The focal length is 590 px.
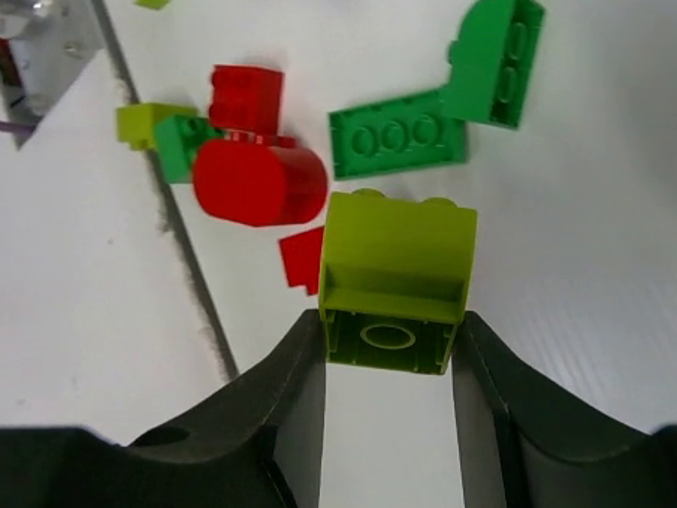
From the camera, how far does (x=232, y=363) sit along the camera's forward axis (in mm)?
342

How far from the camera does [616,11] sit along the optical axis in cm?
19.9

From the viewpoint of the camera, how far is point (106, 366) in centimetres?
41.0

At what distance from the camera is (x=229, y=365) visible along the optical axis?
0.342m

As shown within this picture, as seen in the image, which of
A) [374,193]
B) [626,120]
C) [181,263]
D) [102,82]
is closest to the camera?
[374,193]

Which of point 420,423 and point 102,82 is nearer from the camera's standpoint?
point 420,423

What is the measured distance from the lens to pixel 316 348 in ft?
0.408

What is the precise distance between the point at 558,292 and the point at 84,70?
1.094ft

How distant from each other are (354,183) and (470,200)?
0.196ft

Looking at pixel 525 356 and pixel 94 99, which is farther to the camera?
pixel 94 99

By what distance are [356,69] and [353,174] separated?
0.050 m

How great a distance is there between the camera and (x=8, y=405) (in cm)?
50.3

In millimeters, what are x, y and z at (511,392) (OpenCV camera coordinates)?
(27, 22, 90)

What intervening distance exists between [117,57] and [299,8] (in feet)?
0.504

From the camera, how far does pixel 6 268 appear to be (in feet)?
1.591

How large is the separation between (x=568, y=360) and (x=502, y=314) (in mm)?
32

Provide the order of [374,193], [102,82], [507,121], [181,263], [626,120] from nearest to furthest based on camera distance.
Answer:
[374,193], [626,120], [507,121], [181,263], [102,82]

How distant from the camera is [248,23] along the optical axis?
311mm

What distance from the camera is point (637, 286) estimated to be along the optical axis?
204 mm

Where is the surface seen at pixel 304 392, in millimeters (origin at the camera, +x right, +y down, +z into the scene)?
(-6, 24, 104)

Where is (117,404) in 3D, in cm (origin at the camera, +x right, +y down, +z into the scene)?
(-14.5, 9.9, 40.6)

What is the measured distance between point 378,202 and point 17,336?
44.8 centimetres

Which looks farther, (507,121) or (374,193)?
(507,121)
